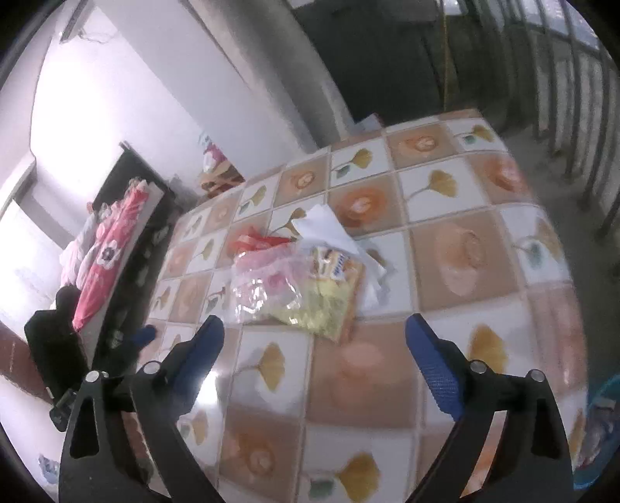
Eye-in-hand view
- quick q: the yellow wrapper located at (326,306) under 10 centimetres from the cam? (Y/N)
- N
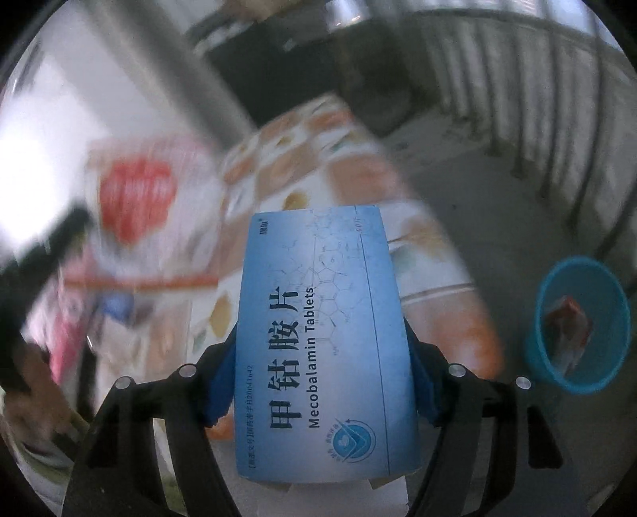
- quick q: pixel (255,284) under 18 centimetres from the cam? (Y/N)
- Y
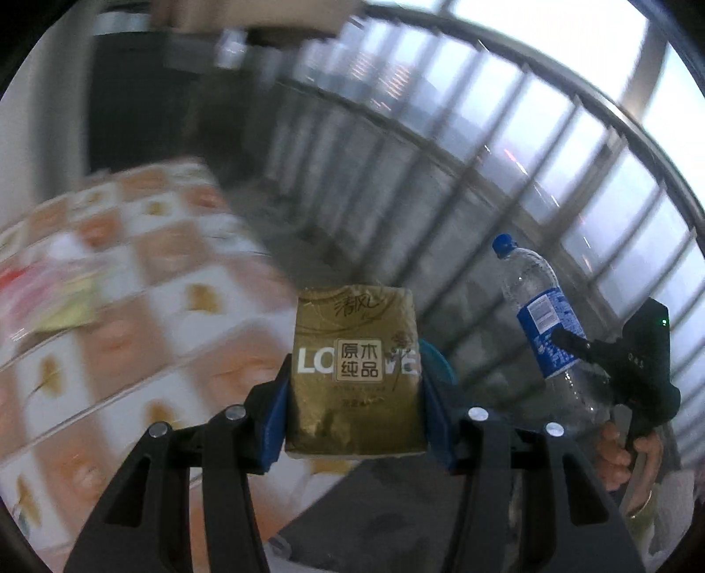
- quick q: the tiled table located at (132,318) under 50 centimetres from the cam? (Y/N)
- Y
